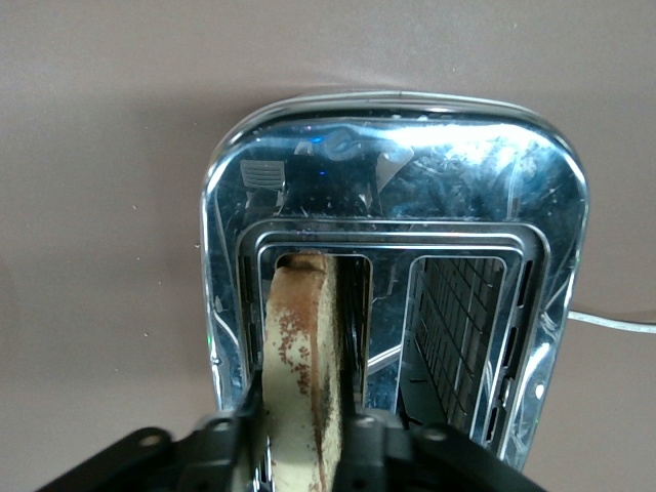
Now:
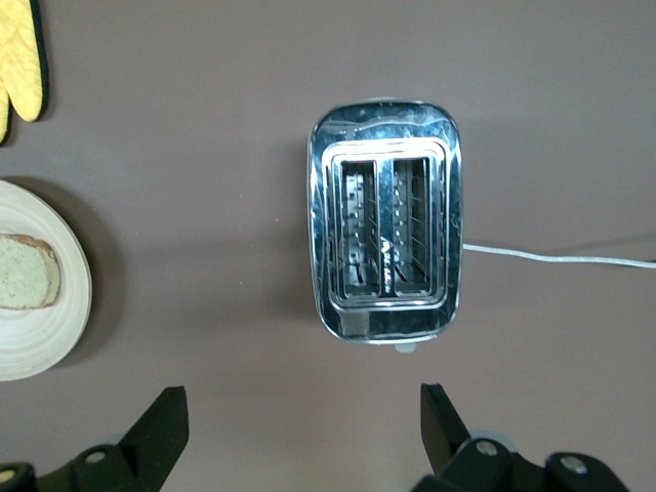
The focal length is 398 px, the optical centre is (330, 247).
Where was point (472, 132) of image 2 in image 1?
[547, 118]
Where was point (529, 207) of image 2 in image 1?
[614, 248]
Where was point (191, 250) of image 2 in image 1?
[62, 282]
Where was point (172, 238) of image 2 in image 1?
[28, 262]
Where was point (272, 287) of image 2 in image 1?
[196, 340]
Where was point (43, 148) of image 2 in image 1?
out of view
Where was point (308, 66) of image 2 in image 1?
out of view
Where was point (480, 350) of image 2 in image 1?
hidden
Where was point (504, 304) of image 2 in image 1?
hidden
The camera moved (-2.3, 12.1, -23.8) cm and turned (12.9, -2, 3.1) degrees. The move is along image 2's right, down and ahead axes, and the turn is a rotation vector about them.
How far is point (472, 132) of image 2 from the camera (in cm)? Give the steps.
Same point in image 1: (547, 118)
Lens distortion: small
Without the rotation = (547, 118) rotated by (-12.9, 2, -3.1) degrees = (549, 199)
Shift in x = 549 - 472 = 77 px
Pixels from centre = 549 - 330 = 219 px
Depth = (focal length * move right - pixels from centre * move ahead) / shift = (398 * (-2.3) - 219 * (-23.8)) / 77 = (-915.4 - (-5212.2)) / 77 = 4296.8 / 77 = 55.8 cm
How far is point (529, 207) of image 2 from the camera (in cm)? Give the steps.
Same point in image 1: (614, 248)
Lens distortion: small
Without the rotation = (614, 248) rotated by (-12.9, 2, -3.1) degrees = (644, 324)
Shift in y = 324 - 207 = 117 px
Pixels from centre = 324 - 247 = 77 px
Depth = (focal length * move down - pixels from centre * move ahead) / shift = (398 * 12.1 - 77 * (-23.8)) / 117 = (4815.8 - (-1832.6)) / 117 = 6648.4 / 117 = 56.8 cm
